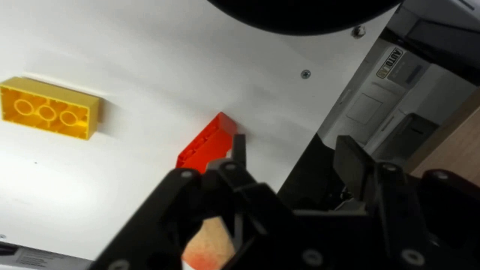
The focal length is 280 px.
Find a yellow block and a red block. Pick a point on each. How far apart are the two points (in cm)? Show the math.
Yellow block: pixel (44, 106), depth: about 21.2 cm
Red block: pixel (209, 147), depth: about 22.5 cm
Difference in the image plane: about 13.0 cm
Depth difference = 22.5 - 21.2 = 1.3 cm
Straight-line distance = sqrt(difference in the image plane^2 + depth difference^2) = sqrt(13.0^2 + 1.3^2) = 13.1 cm
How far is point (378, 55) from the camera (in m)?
0.853
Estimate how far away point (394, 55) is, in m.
0.829
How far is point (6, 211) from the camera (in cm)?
29.1
